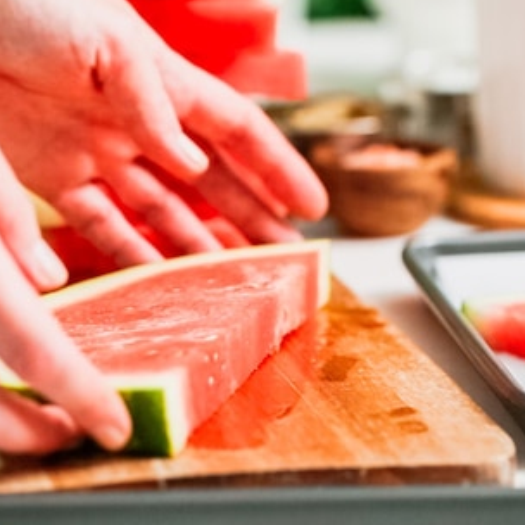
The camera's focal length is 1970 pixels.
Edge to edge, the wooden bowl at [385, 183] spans 68 mm.
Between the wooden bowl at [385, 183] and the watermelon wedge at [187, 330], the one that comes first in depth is the watermelon wedge.
